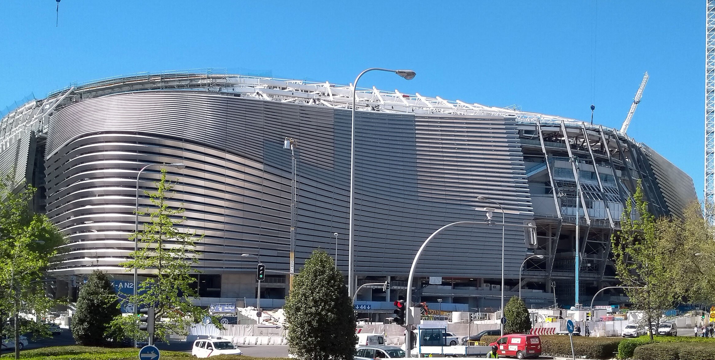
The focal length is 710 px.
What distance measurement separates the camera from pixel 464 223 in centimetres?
3063

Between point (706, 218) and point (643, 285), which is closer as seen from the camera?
point (643, 285)

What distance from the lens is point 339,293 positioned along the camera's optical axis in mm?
25411

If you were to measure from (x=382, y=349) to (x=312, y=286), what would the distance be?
919cm

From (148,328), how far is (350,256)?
7.78 m

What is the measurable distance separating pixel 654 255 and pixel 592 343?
29.7 ft

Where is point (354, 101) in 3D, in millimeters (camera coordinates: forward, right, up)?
(27835, -128, 3051)

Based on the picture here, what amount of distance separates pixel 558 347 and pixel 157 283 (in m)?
26.3

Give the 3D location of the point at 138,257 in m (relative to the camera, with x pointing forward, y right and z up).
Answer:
(30.47, -9.35, -3.32)

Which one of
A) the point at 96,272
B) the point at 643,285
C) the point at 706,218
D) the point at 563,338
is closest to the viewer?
the point at 96,272

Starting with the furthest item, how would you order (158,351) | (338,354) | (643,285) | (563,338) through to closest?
(643,285) → (563,338) → (338,354) → (158,351)

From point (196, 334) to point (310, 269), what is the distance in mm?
36774

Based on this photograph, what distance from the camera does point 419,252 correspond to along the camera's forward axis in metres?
26.8

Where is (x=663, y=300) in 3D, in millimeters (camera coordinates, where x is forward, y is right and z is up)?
(45632, 19536, -7716)

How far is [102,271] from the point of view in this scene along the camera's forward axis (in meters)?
39.2

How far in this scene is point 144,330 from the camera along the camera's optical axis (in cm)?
3051

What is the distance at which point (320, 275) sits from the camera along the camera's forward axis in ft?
83.8

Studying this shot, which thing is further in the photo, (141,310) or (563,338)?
(563,338)

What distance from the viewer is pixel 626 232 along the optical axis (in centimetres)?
5123

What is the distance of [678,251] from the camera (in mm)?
52405

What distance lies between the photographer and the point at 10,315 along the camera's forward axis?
101ft

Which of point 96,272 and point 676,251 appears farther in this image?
point 676,251

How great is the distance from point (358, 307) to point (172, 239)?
862 inches
